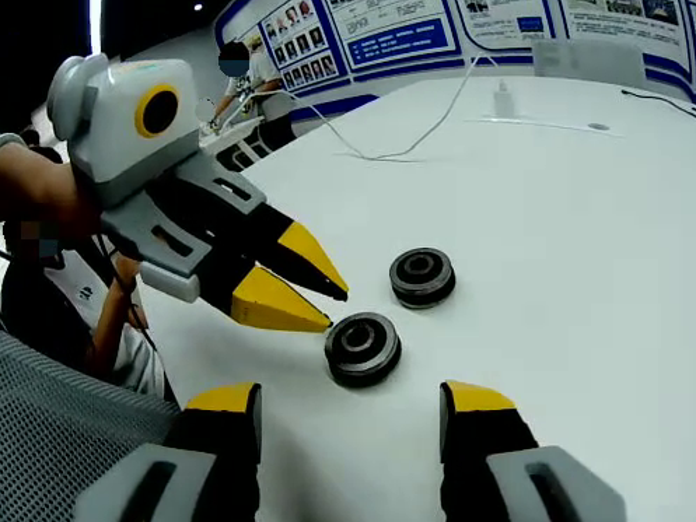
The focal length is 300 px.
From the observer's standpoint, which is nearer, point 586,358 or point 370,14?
point 586,358

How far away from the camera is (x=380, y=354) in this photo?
150 mm

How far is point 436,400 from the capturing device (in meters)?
0.137

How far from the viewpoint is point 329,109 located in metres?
2.963

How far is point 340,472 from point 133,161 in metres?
0.182

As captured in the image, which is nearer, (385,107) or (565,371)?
(565,371)

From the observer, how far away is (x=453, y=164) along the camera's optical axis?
34.2 cm

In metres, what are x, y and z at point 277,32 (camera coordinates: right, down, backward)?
(-0.807, -2.578, -2.563)

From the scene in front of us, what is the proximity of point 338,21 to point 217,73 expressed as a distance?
2.258m

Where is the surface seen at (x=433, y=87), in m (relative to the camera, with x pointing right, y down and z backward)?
(0.289, -0.583, -0.847)

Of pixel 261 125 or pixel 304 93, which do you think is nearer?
pixel 261 125

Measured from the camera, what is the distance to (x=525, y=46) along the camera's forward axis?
1.345 meters

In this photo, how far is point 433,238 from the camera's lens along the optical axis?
24.1 centimetres

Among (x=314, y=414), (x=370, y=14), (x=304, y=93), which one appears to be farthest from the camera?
(x=304, y=93)

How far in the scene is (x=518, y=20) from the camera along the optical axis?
122.1 cm

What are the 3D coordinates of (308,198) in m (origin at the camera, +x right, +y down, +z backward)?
(-0.053, -0.085, -0.393)

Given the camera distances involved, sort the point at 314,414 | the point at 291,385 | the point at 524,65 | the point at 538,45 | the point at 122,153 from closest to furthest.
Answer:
the point at 122,153, the point at 314,414, the point at 291,385, the point at 538,45, the point at 524,65

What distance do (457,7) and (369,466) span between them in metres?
2.417

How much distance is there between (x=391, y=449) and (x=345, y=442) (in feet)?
0.081

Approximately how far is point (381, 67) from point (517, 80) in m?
1.932

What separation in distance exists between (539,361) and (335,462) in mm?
119

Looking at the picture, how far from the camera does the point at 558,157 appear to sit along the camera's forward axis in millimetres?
282

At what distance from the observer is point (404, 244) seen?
249mm
